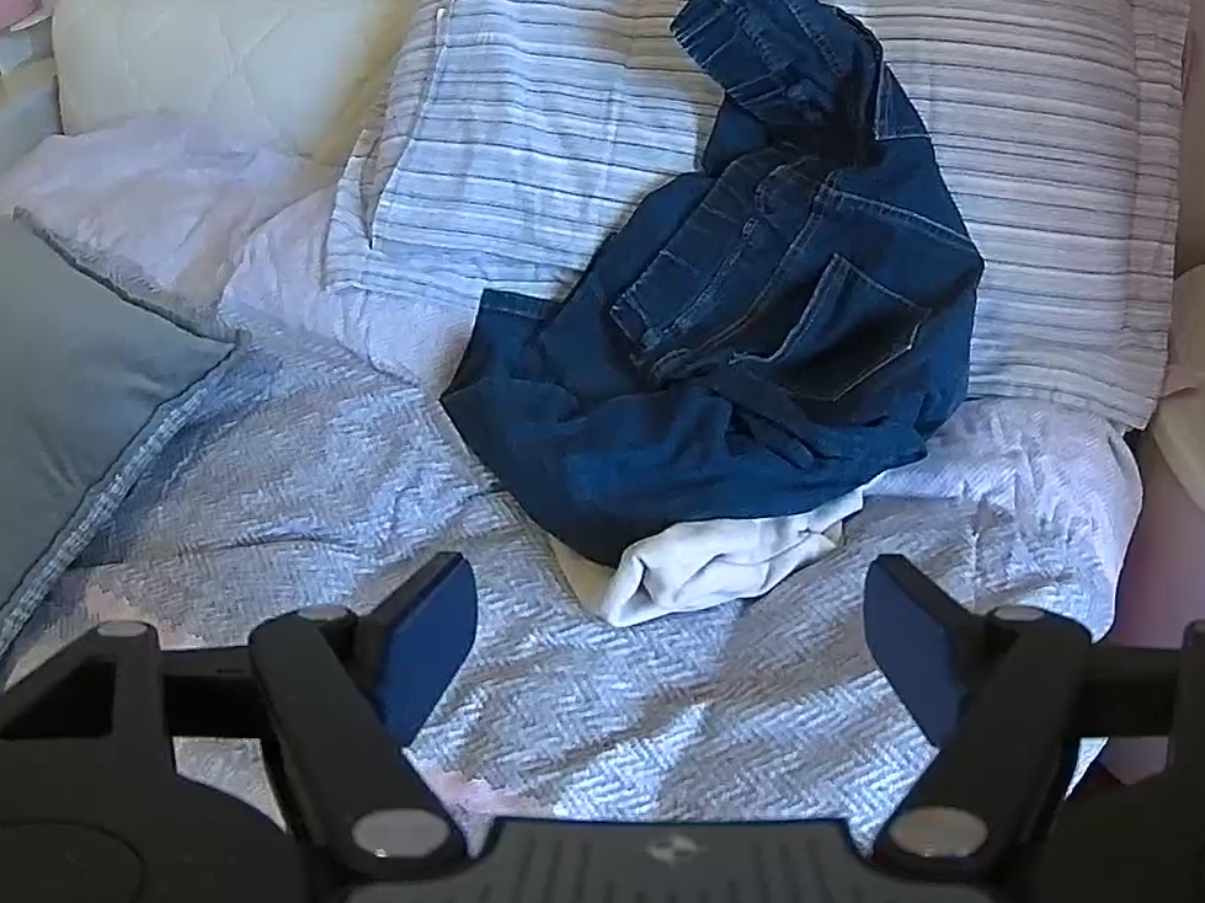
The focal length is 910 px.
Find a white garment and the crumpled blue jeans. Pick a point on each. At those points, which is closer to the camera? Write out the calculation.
White garment: at (726, 561), depth ≈ 59.1 cm
Crumpled blue jeans: at (739, 315), depth ≈ 69.5 cm
Comparison: 59.1 < 69.5
Closer: white garment
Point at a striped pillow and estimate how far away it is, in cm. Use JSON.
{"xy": [997, 32], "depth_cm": 68.8}
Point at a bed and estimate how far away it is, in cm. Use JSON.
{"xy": [296, 475], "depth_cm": 67.7}
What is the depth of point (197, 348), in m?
0.66
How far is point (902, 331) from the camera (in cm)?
64.0
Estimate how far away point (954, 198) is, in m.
0.70
